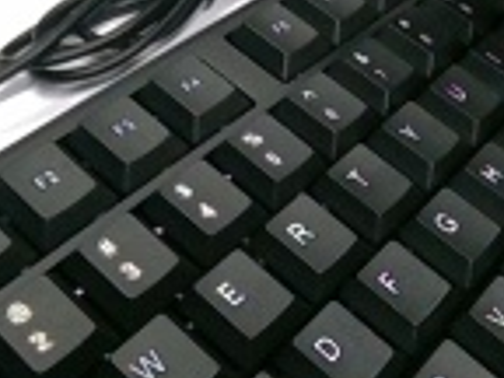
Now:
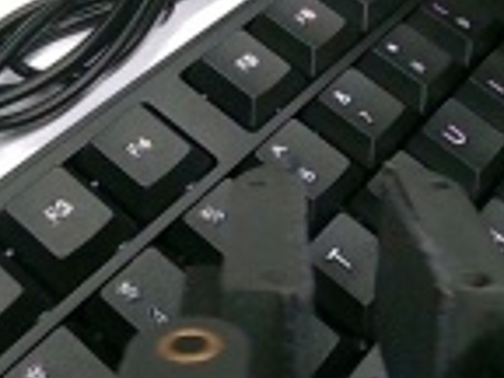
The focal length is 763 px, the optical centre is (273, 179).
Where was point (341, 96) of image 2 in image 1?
[360, 57]
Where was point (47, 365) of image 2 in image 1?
[116, 241]
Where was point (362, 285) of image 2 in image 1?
[376, 198]
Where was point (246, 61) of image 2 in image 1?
[280, 26]
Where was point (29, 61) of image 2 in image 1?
[91, 28]
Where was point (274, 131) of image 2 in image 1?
[304, 80]
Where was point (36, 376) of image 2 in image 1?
[107, 248]
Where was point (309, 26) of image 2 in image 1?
[334, 2]
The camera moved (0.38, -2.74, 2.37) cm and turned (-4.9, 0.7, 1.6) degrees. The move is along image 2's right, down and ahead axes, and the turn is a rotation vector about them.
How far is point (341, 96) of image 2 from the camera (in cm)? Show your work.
In image 1: (360, 57)
Lens distortion: small
With the camera's turn undone = (360, 57) rotated by (4.9, -0.7, -1.6) degrees = (348, -13)
Parallax in y = -13 - 96 = -109 px
Pixels from centre = -13 - 179 = -192 px
Depth = (focal length * move down - pixels from centre * move ahead) / parallax = (763 * (-2.74) - (-192) * 2.37) / (-109) = (-2090.62 - (-455.04)) / (-109) = -1635.58 / (-109) = 15.0 cm
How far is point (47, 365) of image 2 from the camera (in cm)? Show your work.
In image 1: (116, 241)
Lens distortion: small
With the camera's turn undone = (116, 241) rotated by (4.9, -0.7, -1.6) degrees = (108, 180)
Parallax in y = 180 - 365 = -185 px
Pixels from centre = 180 - 179 = 1 px
Depth = (focal length * move down - pixels from centre * move ahead) / parallax = (763 * (-2.74) - 1 * 2.37) / (-185) = (-2090.62 - 2.37) / (-185) = -2092.99 / (-185) = 11.3 cm
